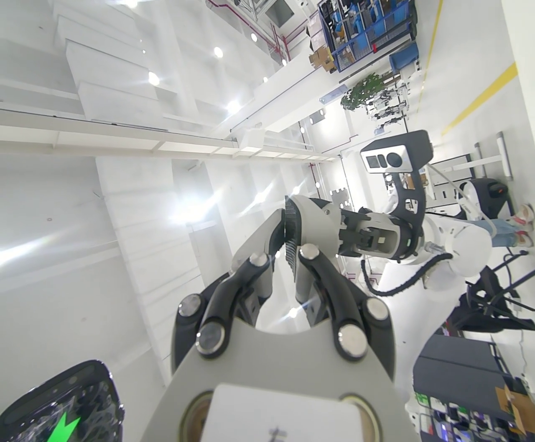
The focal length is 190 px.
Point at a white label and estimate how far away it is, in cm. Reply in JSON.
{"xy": [240, 413], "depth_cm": 4.4}
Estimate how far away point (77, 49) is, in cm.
282.4
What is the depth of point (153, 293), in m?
3.641
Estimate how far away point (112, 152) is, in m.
3.171
